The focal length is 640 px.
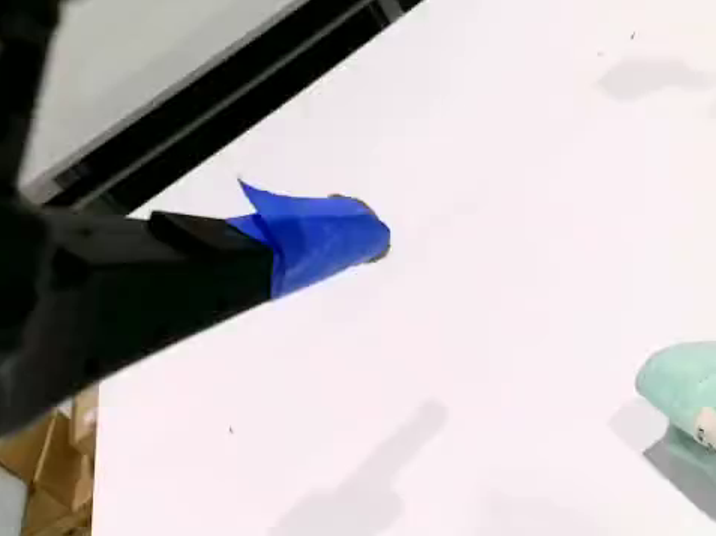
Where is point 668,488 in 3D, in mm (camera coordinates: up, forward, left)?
(-61, 159, -78)

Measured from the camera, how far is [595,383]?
193 mm

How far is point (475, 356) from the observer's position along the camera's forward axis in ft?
0.775

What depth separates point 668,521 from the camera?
0.153 meters

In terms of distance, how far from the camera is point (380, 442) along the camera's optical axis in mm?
238

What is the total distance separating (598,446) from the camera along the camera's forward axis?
0.179 meters

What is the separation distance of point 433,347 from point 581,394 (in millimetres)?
73

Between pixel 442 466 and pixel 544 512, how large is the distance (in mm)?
42

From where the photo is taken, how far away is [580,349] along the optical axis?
20.6 centimetres

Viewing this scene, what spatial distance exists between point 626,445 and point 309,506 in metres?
0.118

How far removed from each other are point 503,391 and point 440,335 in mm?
48

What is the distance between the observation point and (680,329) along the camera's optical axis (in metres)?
0.186

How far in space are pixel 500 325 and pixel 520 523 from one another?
8.2 centimetres

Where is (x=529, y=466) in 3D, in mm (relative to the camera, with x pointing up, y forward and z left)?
(-64, 189, -51)

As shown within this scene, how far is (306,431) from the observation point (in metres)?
0.270

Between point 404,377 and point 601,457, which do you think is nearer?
point 601,457

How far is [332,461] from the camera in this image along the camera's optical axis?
0.248m

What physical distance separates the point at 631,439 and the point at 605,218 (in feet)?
0.341

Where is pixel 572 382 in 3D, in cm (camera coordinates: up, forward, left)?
(-4.0, 19.9, -6.8)
